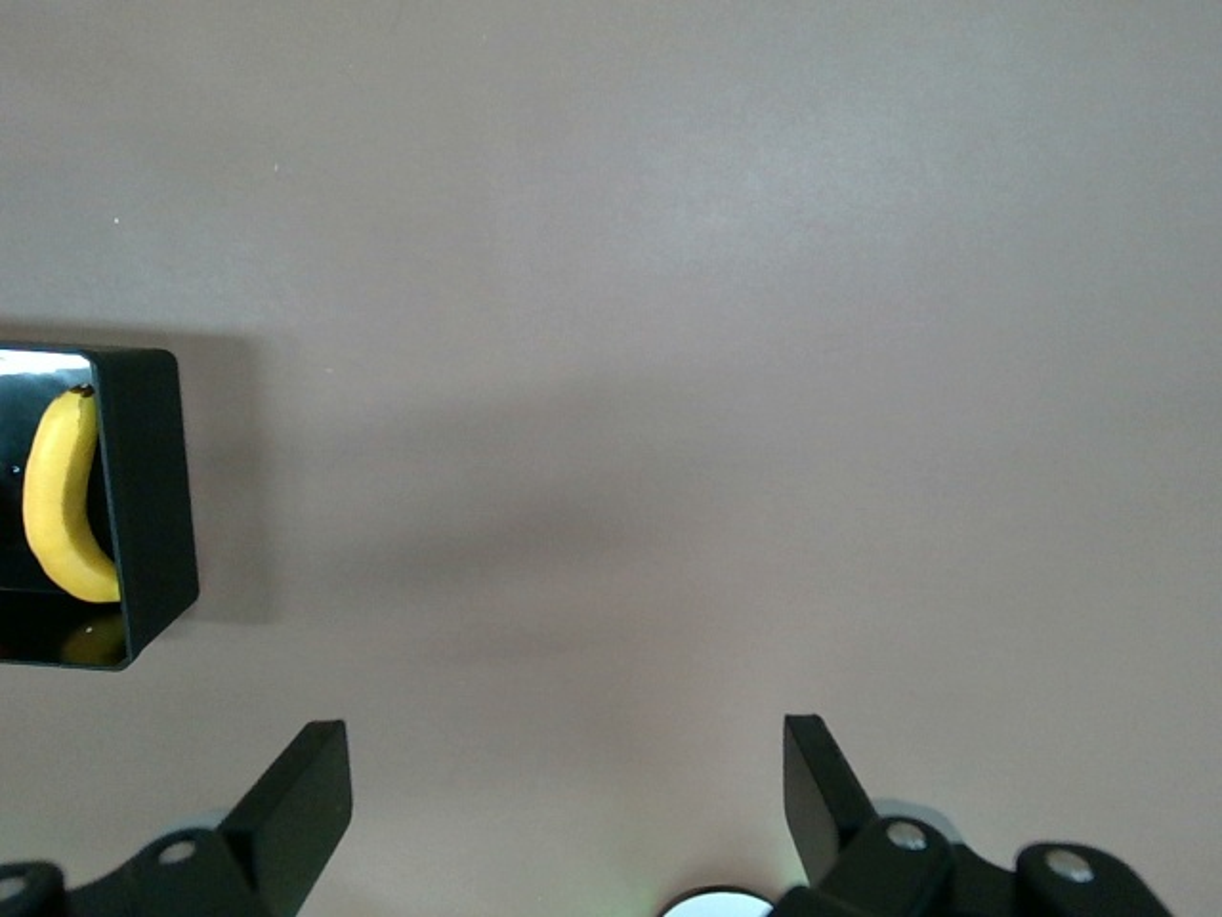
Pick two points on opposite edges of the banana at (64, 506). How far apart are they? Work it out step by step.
True span: about 15.4 cm
Edges: (52, 401), (76, 596)
Span in the image = sqrt((76 - 52)^2 + (596 - 401)^2) = 196 px
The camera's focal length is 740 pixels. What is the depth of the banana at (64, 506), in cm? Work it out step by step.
Distance from the camera = focal length * true span / span in the image = 740 * 15.4 / 196 = 58.1 cm
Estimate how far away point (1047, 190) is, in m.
0.525
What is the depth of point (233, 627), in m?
0.660
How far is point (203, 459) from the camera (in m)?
0.621
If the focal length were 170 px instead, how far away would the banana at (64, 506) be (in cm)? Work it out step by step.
Distance from the camera = focal length * true span / span in the image = 170 * 15.4 / 196 = 13.4 cm
